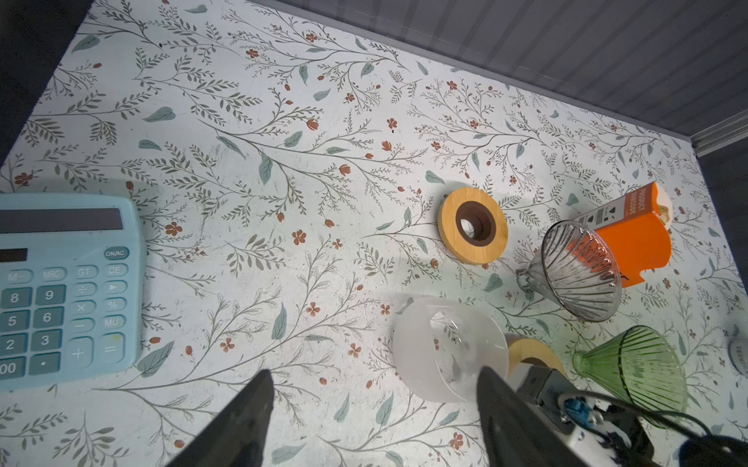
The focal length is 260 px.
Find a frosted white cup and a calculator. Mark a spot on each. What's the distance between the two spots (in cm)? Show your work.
Frosted white cup: pixel (437, 373), depth ≈ 22.6 cm
Calculator: pixel (71, 237), depth ≈ 22.9 cm
Offset across the image ≈ 33.7 cm
Depth offset = 22.9 − 22.6 = 0.3 cm
Straight-line distance = √(offset across the image² + depth offset²) = √(33.7² + 0.3²) = 33.7 cm
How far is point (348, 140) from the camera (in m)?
0.36
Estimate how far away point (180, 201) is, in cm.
28.7
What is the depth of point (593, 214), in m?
0.39
